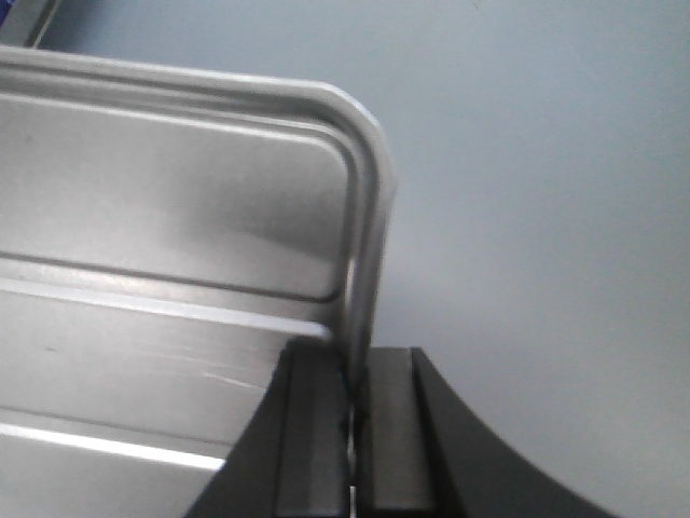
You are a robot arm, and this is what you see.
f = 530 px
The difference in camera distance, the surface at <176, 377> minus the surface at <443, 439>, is 58 mm.
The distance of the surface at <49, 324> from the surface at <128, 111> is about 60 mm.
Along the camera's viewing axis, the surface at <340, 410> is 91 mm out.
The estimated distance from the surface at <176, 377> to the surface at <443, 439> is 82 mm.
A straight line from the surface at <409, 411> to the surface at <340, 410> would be 13 mm long.
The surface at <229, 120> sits 114 mm from the camera.
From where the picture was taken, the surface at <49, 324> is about 136 mm away.
